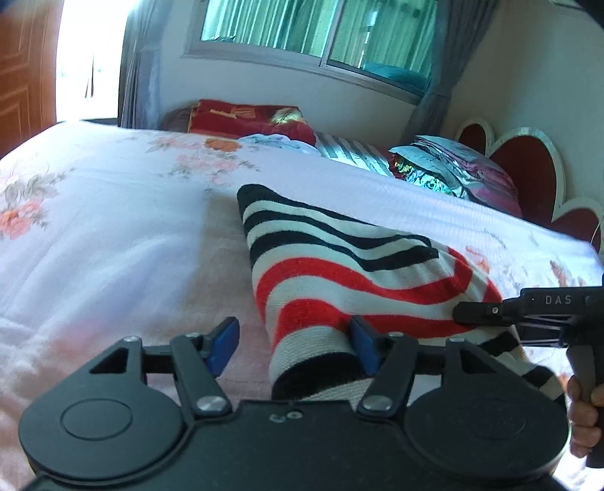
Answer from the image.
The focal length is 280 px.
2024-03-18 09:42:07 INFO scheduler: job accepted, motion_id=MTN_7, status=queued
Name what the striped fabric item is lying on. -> It is lying on a bed covered with a floral sheet.
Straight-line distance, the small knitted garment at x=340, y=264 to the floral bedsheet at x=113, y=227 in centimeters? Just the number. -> 20.2
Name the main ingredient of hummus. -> Chickpeas
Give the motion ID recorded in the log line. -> MTN_7
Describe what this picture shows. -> A black two-fingered gripper is at a striped red, black and white cloth item on a bed with a pale floral sheet, with pillows, curtains and a window behind.
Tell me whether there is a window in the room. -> Yes, there is.
